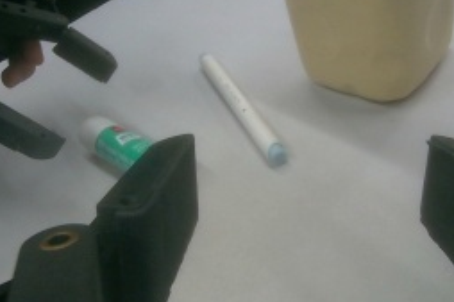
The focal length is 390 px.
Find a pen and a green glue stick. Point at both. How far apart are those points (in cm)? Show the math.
Pen: pixel (270, 147), depth ≈ 23.3 cm
Green glue stick: pixel (115, 143), depth ≈ 25.1 cm
Gap in the image plane ≈ 10.1 cm
Depth gap = 25.1 - 23.3 = 1.8 cm
Distance = √(gap in the image plane² + depth gap²) = √(10.1² + 1.8²) = 10.3 cm
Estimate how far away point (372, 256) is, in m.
0.181
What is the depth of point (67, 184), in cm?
27.1
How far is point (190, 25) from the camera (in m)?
0.399
